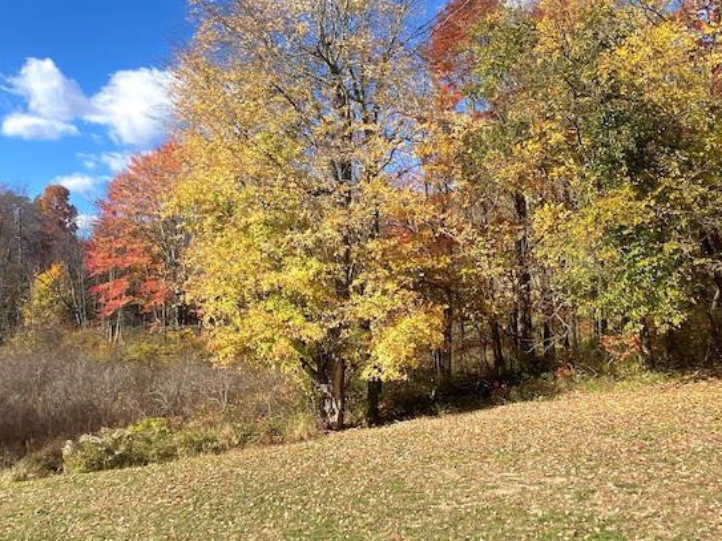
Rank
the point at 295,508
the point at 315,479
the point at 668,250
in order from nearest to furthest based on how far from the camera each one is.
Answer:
the point at 295,508, the point at 315,479, the point at 668,250

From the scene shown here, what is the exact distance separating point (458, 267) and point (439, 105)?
4.21m

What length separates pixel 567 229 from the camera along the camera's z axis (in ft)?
40.8

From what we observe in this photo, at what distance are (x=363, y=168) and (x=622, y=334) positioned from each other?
819cm

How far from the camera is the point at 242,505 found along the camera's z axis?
7.65m

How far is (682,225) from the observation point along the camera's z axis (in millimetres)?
11407

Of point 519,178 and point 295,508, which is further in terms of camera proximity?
point 519,178

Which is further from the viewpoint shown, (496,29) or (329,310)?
(496,29)

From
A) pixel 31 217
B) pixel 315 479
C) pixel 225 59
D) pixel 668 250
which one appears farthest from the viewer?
pixel 31 217

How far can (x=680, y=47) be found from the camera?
40.3 ft

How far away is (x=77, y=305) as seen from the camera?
3703cm

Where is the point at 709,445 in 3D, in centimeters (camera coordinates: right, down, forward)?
(467, 235, 771)

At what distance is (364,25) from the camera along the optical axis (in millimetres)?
13570

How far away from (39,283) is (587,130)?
36282 mm

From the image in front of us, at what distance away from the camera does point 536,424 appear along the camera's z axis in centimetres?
1070

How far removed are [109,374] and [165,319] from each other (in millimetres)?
16485

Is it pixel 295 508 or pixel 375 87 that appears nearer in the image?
pixel 295 508

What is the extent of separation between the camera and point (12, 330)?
36.6m

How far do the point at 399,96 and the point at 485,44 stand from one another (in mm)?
4910

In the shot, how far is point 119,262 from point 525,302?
22743 millimetres

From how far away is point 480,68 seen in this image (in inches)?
633

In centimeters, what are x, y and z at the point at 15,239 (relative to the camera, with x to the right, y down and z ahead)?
(-2782, -246, 4550)

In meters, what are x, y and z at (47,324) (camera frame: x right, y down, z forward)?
(-18.76, 3.26, 33.80)
